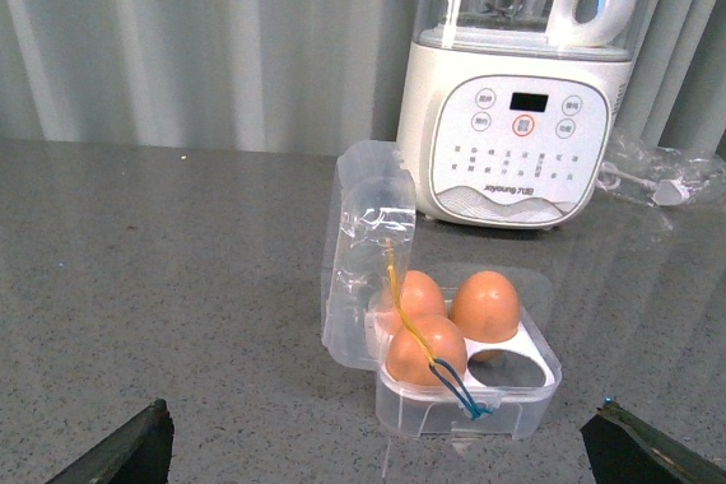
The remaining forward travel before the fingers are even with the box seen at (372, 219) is 0.144 metres.
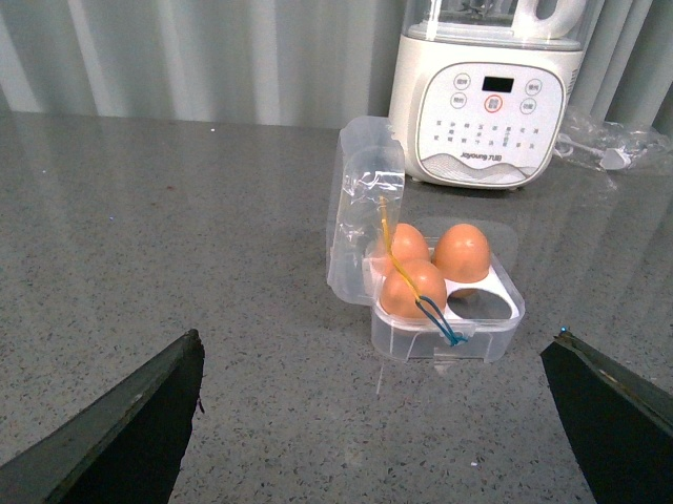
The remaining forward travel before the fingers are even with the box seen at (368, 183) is 0.144 metres.
